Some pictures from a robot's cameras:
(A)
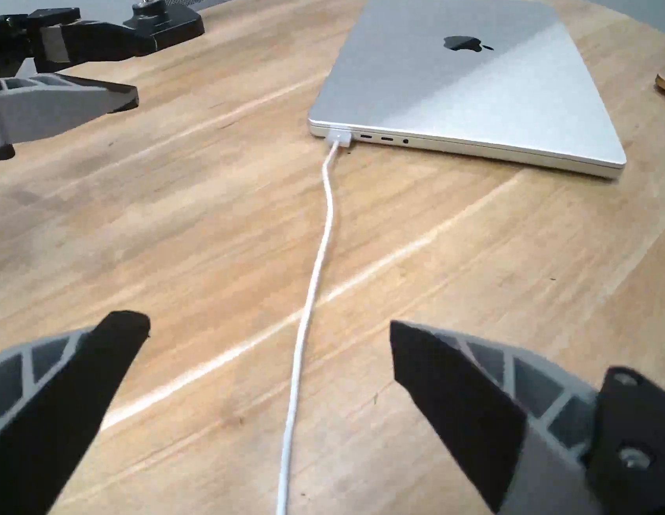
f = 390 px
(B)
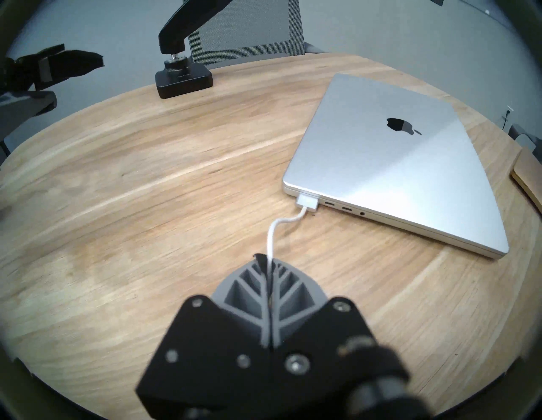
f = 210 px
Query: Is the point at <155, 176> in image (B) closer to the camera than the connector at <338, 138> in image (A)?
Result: yes
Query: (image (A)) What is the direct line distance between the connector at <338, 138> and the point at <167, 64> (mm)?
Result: 259 mm
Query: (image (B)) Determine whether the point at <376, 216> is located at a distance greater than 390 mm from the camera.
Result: no
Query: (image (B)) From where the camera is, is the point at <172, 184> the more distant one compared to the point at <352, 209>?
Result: yes
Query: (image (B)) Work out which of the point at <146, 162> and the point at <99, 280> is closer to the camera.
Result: the point at <99, 280>
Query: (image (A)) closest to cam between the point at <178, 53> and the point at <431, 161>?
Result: the point at <431, 161>
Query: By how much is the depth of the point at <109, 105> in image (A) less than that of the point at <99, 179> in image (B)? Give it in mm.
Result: 52 mm
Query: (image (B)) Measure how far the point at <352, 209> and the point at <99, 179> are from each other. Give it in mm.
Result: 263 mm
